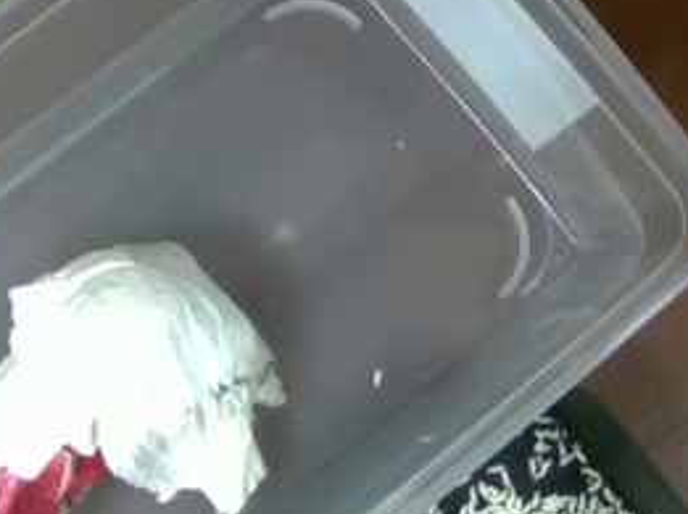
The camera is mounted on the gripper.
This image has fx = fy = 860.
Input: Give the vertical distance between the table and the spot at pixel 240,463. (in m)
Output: 0.018 m.
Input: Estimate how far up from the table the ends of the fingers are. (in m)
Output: 0.239 m.
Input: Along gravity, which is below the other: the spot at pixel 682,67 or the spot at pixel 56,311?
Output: The spot at pixel 682,67.
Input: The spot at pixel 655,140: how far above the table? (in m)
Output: 0.101 m.
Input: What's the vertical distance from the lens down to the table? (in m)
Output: 0.338 m.
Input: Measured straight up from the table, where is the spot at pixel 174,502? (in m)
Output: 0.000 m.
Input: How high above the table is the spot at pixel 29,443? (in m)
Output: 0.034 m.
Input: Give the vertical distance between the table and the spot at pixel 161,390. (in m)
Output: 0.040 m.
